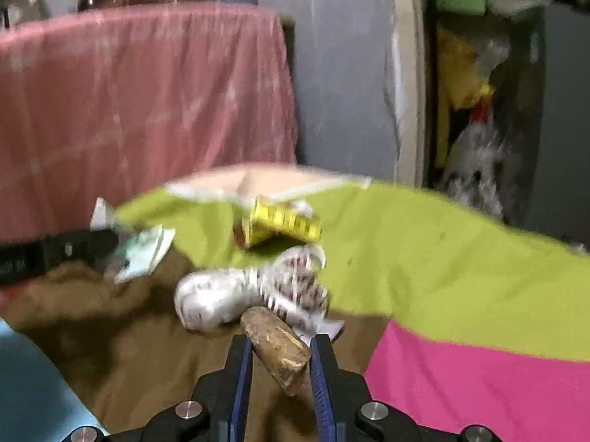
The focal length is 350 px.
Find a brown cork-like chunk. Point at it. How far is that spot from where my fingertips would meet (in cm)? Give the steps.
Where the fingertips would meet: pixel (278, 350), depth ≈ 12.9 cm
Brown cork-like chunk: pixel (280, 348), depth ≈ 11.7 cm
Forward = object depth - fingertip depth = 11.7 - 12.9 = -1.2 cm
Right of the fingertips ≈ 0.1 cm
Down from the fingertips ≈ -0.4 cm
Total distance = sqrt(forward^2 + right^2 + down^2) = sqrt((-1.2)^2 + 0.1^2 + (-0.4)^2) = 1.3 cm
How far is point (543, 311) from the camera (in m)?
0.17
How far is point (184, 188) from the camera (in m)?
0.33
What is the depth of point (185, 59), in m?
0.39
